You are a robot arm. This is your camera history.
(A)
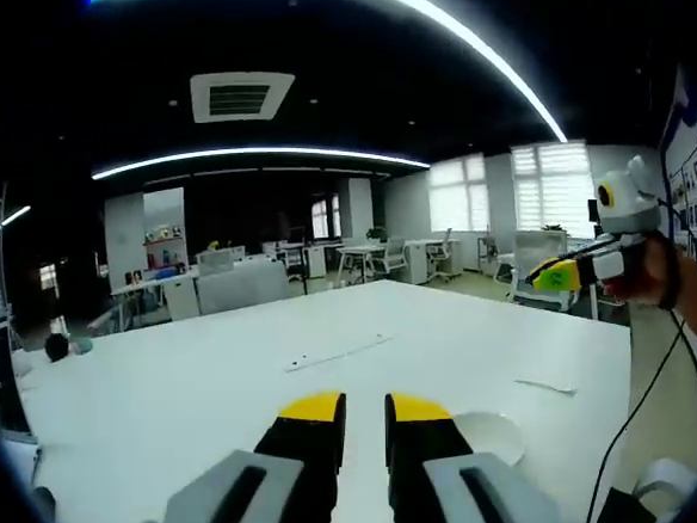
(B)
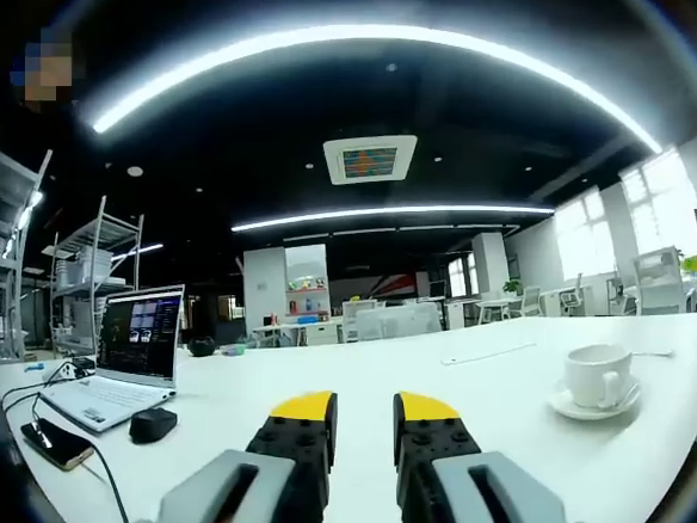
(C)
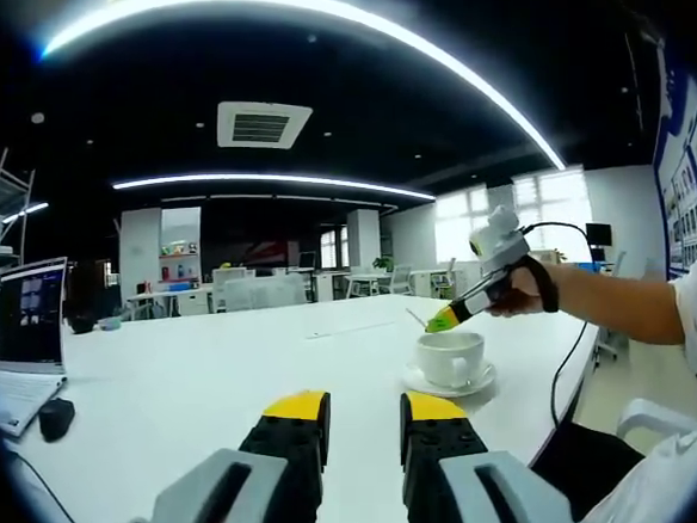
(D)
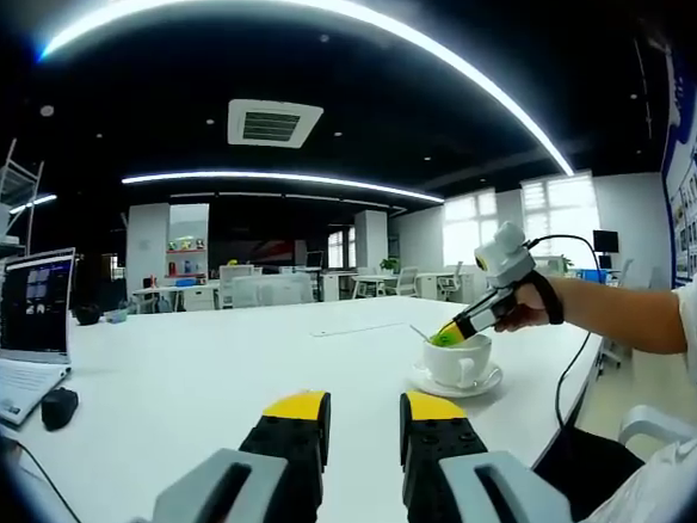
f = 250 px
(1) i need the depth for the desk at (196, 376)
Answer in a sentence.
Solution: The distance from the camera to the desk at (196, 376) is 0.355 m.
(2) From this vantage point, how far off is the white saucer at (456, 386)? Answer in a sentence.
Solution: In this image, the depth of the white saucer at (456, 386) is roughly 0.287 m.
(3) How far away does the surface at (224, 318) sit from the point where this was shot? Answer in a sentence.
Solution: Relative to the camera, the surface at (224, 318) sits at a depth of 0.881 m.
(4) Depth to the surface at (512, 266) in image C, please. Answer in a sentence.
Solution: The estimated depth of the surface at (512, 266) in image C from the camera is 0.279 m.
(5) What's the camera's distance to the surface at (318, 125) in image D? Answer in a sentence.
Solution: The surface at (318, 125) in image D sits 2.719 m from the camera.
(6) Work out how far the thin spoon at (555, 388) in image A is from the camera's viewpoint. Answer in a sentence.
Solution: Seen from the camera, the thin spoon at (555, 388) in image A lies at a depth of 0.281 m.
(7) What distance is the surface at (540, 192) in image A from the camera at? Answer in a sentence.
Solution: The surface at (540, 192) in image A lies at roughly 3.469 m from the camera.
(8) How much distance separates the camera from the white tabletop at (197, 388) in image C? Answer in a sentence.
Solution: The scene depth at the white tabletop at (197, 388) in image C is 0.327 m.
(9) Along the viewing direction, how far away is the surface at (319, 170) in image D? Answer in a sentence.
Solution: From where the picture was taken, the surface at (319, 170) in image D is about 4.094 m away.
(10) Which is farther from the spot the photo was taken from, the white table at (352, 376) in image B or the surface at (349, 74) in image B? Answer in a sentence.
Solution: For the white table at (352, 376) in image B versus the surface at (349, 74) in image B, the deeper object is the surface at (349, 74) in image B.
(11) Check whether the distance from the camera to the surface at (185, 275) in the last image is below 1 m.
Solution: No
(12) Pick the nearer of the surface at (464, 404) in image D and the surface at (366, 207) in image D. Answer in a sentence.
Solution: Of the surface at (464, 404) in image D and the surface at (366, 207) in image D, the shallower in depth is the surface at (464, 404) in image D.
